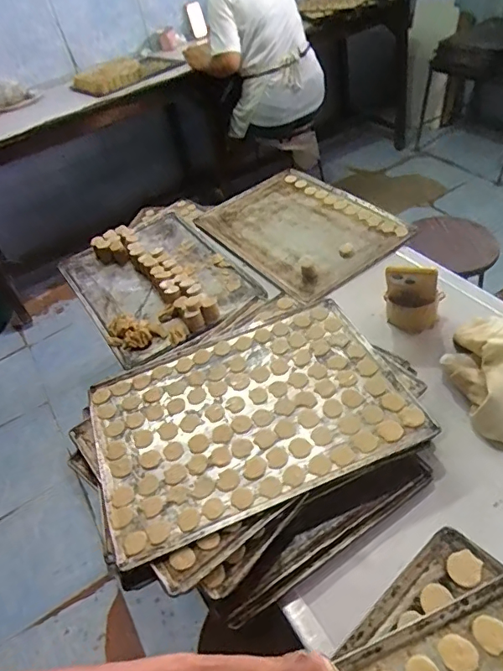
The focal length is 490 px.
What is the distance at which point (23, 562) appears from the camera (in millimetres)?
1550

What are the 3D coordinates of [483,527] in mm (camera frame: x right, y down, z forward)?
(298, 247, 630)

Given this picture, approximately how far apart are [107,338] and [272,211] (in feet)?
1.767

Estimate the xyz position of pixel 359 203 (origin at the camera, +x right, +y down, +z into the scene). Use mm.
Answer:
(264, -323, 1199)

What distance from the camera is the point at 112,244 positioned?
117.9cm

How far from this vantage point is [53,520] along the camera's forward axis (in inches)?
64.83

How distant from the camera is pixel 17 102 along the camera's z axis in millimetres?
2278

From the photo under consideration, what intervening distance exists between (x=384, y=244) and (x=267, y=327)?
1.243ft

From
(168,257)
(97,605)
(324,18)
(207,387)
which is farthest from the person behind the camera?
(324,18)

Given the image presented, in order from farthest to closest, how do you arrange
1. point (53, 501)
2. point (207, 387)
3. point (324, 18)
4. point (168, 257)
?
point (324, 18) → point (53, 501) → point (168, 257) → point (207, 387)

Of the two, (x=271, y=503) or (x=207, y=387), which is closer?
(x=271, y=503)

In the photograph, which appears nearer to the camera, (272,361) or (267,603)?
(267,603)

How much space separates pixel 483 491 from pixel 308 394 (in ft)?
0.889

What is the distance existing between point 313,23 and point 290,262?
2.024 metres

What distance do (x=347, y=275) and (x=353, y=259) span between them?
0.050 m

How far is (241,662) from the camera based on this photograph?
0.439 m

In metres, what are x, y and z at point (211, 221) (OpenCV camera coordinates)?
(-0.100, -0.288, 1.234)

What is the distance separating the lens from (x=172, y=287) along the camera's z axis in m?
1.054

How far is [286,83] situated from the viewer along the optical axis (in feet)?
6.772

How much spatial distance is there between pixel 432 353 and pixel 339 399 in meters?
0.221

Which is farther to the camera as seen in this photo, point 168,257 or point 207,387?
point 168,257

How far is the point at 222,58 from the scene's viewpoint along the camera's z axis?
80.01 inches

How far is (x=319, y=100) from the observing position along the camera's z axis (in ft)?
7.071
